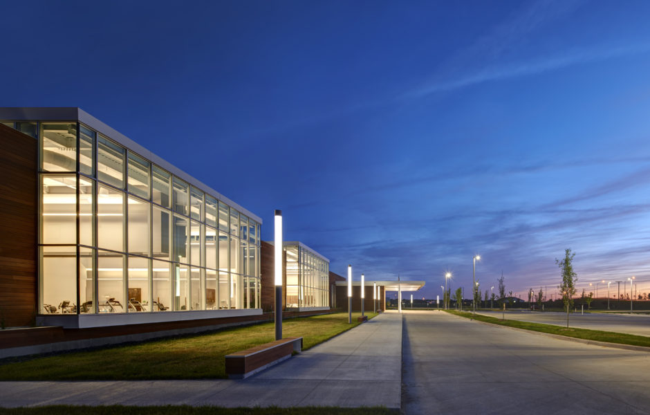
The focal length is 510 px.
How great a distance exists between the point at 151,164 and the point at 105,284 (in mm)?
9954

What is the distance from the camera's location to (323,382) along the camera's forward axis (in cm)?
1057

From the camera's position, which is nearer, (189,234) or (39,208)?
(39,208)

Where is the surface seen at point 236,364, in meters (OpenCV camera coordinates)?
(-1.89, 3.34, 10.78)

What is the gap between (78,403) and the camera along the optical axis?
848cm

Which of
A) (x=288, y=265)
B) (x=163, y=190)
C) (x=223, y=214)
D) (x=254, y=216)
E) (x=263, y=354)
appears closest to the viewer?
(x=263, y=354)

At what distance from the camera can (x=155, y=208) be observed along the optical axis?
74.6 feet

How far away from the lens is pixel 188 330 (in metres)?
25.8

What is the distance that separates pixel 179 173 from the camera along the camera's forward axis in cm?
2508

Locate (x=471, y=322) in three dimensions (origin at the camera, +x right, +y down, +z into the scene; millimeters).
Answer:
(12509, 9847, 43375)

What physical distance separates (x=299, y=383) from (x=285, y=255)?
3976cm

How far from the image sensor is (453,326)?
117 ft

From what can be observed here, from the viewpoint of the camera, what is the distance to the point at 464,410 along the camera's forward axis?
8.52 m

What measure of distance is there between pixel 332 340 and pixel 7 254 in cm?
1218

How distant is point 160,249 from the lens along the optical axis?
78.1ft

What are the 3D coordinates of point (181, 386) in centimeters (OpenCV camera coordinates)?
(-286, 356, 1010)

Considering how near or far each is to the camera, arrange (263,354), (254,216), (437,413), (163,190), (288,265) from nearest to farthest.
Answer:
(437,413)
(263,354)
(163,190)
(254,216)
(288,265)

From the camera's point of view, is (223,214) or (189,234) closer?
(189,234)

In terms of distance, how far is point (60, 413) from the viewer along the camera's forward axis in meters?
7.60

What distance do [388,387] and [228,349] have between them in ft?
27.9

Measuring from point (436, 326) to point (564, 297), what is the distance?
28.9ft

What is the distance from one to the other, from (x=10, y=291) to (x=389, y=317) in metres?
40.8

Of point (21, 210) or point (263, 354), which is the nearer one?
point (263, 354)
